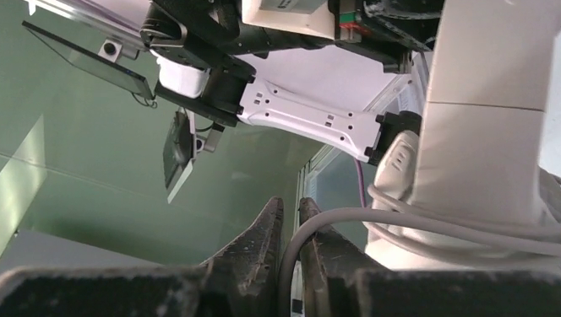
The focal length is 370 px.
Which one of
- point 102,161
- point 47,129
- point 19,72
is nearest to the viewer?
point 19,72

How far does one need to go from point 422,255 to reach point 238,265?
0.091m

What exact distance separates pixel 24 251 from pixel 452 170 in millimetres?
2166

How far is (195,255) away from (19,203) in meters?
0.851

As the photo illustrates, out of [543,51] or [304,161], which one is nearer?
[543,51]

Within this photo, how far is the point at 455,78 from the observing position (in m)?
0.124

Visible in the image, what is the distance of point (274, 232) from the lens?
3.96 inches

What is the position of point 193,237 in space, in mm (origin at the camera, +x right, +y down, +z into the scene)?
(-439, 398, 1848)

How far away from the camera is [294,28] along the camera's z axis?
0.481 feet

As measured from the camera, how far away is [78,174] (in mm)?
1571

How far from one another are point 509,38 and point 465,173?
0.048 meters

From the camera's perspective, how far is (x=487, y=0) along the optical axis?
5.15 inches

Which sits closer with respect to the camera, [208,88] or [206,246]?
[208,88]

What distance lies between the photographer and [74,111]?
4.401ft

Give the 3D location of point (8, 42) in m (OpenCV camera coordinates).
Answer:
(-0.828, -0.354, 1.123)

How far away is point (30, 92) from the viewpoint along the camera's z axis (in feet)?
4.168

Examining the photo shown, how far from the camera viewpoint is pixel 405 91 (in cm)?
74.0

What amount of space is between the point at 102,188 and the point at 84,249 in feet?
1.574

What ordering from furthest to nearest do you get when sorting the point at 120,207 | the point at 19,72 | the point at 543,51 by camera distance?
the point at 120,207, the point at 19,72, the point at 543,51

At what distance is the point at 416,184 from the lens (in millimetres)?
135

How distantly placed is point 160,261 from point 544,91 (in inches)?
83.31

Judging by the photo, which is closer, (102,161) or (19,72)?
(19,72)

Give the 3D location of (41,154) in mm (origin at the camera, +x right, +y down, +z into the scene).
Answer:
(-965, -15, 1494)
